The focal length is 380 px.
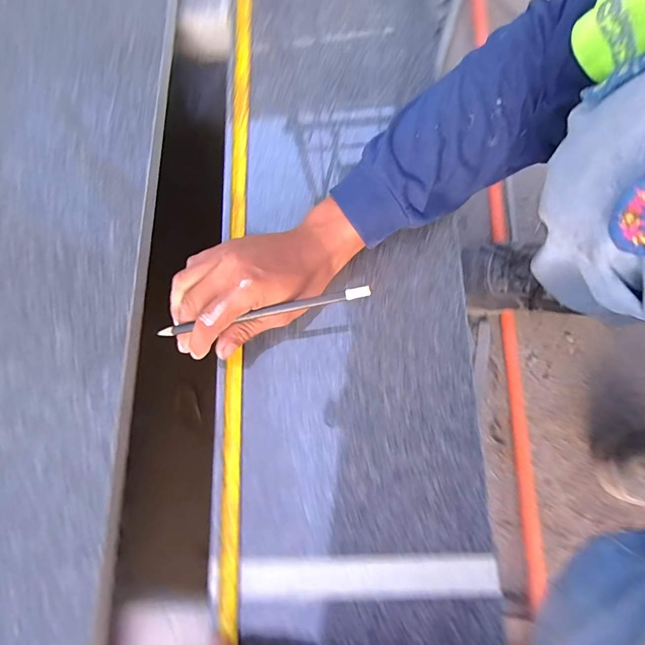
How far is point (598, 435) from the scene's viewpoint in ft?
1.878

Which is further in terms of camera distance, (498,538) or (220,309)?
(498,538)

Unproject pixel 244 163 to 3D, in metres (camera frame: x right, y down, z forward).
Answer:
(-0.078, -0.159, 0.383)

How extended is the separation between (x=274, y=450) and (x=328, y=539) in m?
0.080

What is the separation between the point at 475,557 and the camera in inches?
11.43

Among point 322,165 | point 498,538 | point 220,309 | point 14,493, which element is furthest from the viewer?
point 498,538

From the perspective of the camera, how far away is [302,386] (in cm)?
33.1

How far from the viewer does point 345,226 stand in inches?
12.12

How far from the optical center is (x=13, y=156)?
1.248ft

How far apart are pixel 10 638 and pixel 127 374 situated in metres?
0.203

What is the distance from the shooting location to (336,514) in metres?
0.307

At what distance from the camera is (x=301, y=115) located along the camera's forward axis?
1.307ft

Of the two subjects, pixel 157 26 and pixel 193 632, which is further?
pixel 157 26

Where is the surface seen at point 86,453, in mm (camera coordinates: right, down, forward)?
(-191, 107, 311)

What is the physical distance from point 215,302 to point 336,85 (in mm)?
282

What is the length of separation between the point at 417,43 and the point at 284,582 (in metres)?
0.519

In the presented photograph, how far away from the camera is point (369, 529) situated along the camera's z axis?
0.302 metres

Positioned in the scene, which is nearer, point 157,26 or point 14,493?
point 14,493

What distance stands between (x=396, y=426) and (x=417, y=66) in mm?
365

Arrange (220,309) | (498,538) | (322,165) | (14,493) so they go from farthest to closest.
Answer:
1. (498,538)
2. (322,165)
3. (14,493)
4. (220,309)

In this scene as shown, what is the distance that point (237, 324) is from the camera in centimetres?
29.9

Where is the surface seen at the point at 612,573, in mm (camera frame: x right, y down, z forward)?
(197, 171, 261)

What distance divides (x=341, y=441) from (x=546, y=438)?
0.413 m
